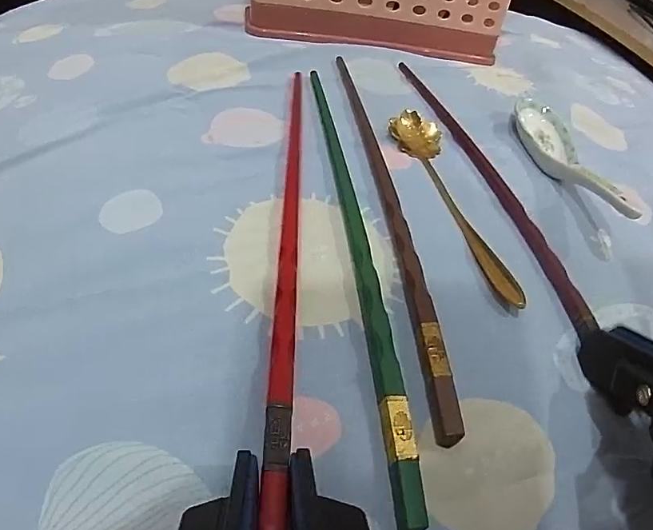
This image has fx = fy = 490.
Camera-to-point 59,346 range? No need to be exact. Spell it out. Fourteen centimetres.
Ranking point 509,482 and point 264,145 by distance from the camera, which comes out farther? Point 264,145.
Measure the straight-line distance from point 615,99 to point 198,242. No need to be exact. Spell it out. Thirty-eight centimetres.
